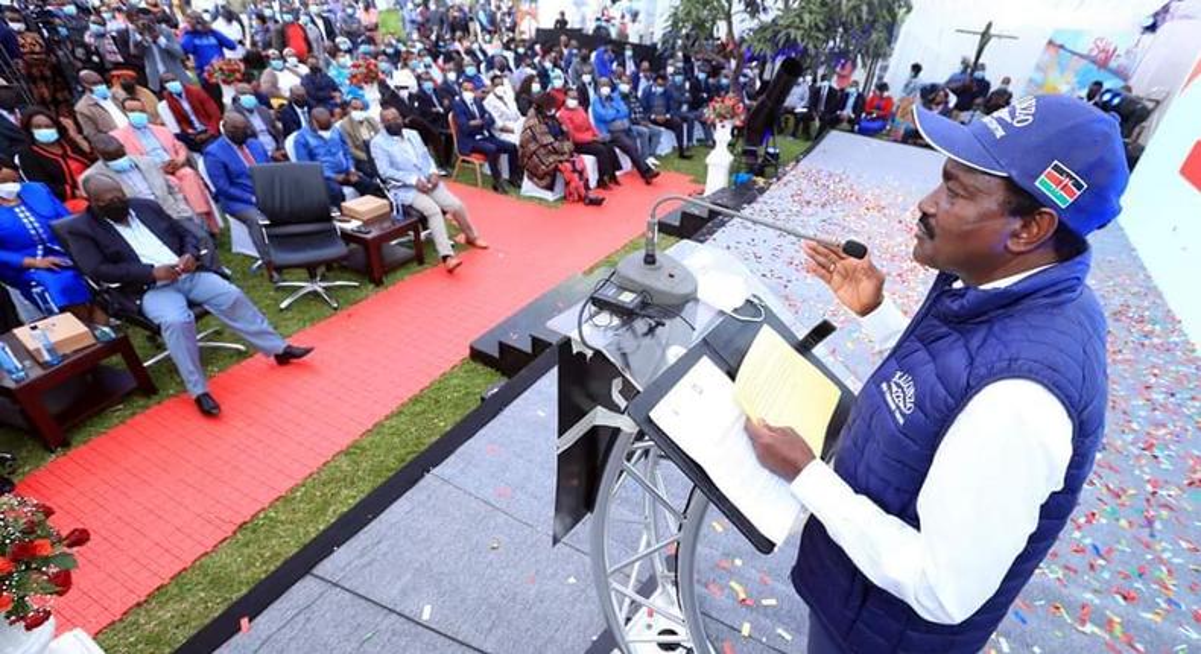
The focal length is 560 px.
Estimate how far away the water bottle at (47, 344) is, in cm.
313.5
